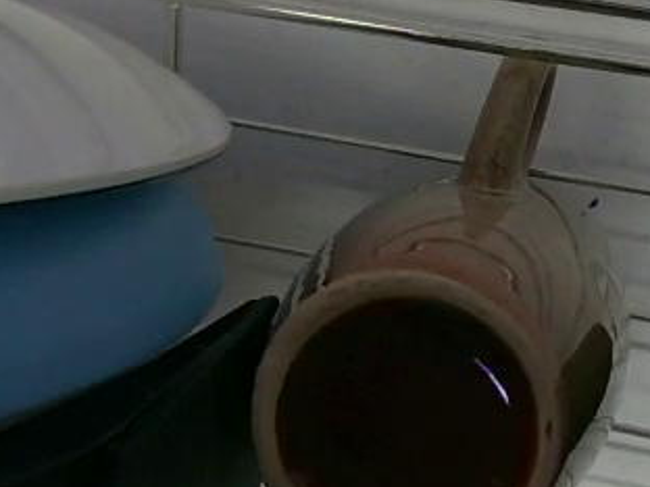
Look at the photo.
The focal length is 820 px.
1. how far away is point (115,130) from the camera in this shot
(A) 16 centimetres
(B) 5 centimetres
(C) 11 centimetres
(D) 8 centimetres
(C) 11 centimetres
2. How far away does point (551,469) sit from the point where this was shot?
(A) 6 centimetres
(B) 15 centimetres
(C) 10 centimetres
(C) 10 centimetres
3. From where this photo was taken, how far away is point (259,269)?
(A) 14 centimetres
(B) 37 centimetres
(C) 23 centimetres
(C) 23 centimetres
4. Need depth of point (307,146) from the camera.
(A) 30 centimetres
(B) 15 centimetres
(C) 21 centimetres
(C) 21 centimetres
